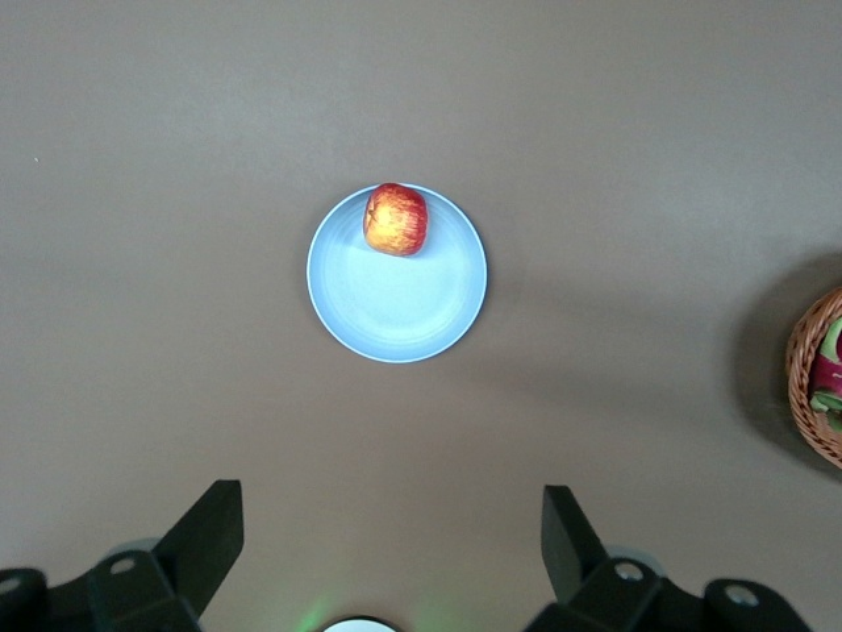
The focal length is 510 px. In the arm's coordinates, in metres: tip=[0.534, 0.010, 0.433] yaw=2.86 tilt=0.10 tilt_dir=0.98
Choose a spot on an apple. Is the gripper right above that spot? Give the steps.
Apple: at (396, 216)
Where the gripper would land: (428, 305)
Gap right in the picture ≈ -0.028 m
Gap up in the picture ≈ 0.100 m
Picture right, in the arm's axes = (cos(yaw), sin(yaw)) = (cos(2.86), sin(2.86)) = (-0.961, 0.278)
Picture up, in the arm's axes = (-sin(yaw), cos(yaw)) = (-0.278, -0.961)
Move = gap right × picture right + gap up × picture up = -0.028 × (-0.961, 0.278) + 0.100 × (-0.278, -0.961) = (-0.001, -0.104) m
Target = tip + move = (0.534, 0.010) + (-0.001, -0.104) = (0.533, -0.094) m
Distance to move = √((-0.001)² + (-0.104)²) = 0.104 m
Lined up (within 0.02 m)? 0.104 ≥ 0.02, so no
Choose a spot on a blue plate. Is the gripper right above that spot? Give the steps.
Blue plate: at (392, 308)
Where the gripper would land: (428, 305)
Gap right in the picture ≈ -0.041 m
Gap up in the picture ≈ -0.003 m
Picture right, in the arm's axes = (cos(yaw), sin(yaw)) = (cos(2.86), sin(2.86)) = (-0.961, 0.278)
Picture up, in the arm's axes = (-sin(yaw), cos(yaw)) = (-0.278, -0.961)
Move = gap right × picture right + gap up × picture up = -0.041 × (-0.961, 0.278) + (-0.003) × (-0.278, -0.961) = (0.040, -0.009) m
Target = tip + move = (0.534, 0.010) + (0.040, -0.009) = (0.574, 0.001) m
Distance to move = √(0.040² + (-0.009)²) = 0.041 m
Lined up (within 0.02 m)? 0.041 ≥ 0.02, so no
